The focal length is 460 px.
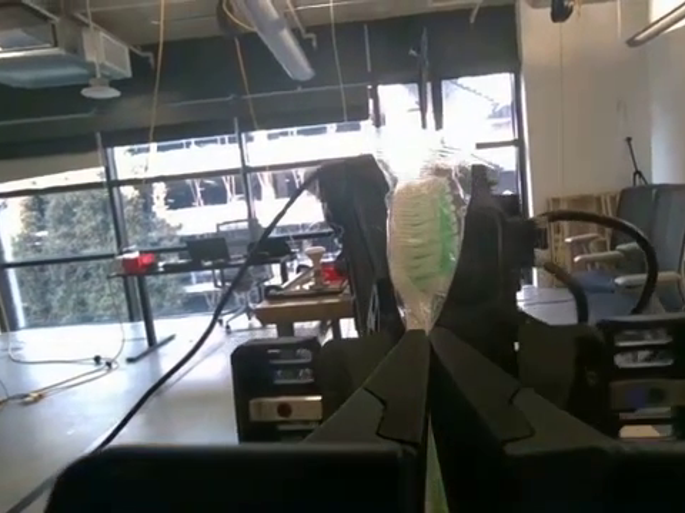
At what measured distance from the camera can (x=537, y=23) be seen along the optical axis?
12.771 feet

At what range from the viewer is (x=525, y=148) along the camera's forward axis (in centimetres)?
396.7

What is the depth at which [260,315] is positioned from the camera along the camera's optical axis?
180.8 centimetres

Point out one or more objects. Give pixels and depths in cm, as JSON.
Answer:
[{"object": "wrapped toothbrush", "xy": [427, 235], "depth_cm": 12.3}]

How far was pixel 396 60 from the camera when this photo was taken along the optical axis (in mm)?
4312

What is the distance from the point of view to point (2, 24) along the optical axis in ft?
13.35

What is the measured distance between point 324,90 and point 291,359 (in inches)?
178.72

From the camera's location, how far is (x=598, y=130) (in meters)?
3.84

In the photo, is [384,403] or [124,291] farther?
[124,291]

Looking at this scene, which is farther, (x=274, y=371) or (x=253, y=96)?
(x=253, y=96)

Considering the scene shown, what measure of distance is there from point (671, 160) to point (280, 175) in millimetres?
3459

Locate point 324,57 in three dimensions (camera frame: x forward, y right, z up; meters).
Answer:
(4.409, -0.159, 1.882)

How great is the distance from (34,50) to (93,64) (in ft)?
1.41

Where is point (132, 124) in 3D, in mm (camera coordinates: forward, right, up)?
(4738, -2046, 1293)

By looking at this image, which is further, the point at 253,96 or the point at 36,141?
the point at 36,141

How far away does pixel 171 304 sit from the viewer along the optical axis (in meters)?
4.68

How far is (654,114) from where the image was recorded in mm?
3729

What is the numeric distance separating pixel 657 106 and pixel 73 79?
5.38 meters
